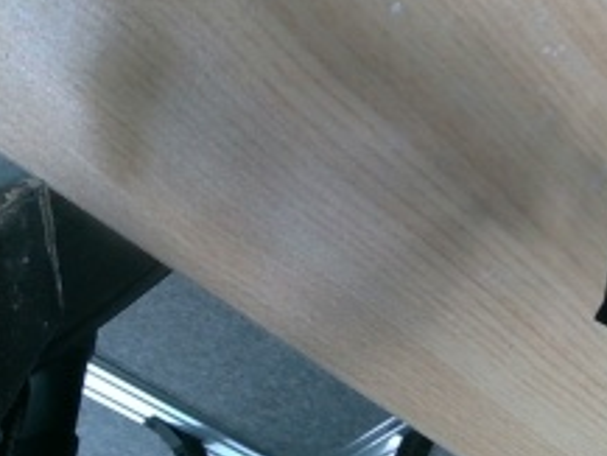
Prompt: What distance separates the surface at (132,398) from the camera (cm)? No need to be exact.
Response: 122 cm or so.

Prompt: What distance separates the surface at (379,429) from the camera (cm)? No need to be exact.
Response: 126 cm or so.

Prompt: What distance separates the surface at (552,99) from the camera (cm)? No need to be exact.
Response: 10 cm or so.

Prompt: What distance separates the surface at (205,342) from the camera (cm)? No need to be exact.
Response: 113 cm or so.

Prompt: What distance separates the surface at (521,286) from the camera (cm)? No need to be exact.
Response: 12 cm or so.

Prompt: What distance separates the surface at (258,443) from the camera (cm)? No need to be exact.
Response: 130 cm or so.

